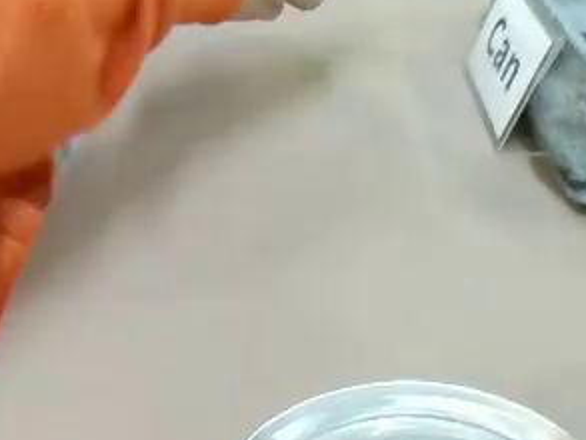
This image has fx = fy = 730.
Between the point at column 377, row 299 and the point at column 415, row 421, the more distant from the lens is the point at column 377, row 299.
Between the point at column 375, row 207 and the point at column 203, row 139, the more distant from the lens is the point at column 203, row 139.
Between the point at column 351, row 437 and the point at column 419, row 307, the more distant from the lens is the point at column 419, row 307.
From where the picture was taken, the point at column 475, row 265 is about 361 mm away.
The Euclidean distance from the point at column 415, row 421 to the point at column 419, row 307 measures 215 mm.
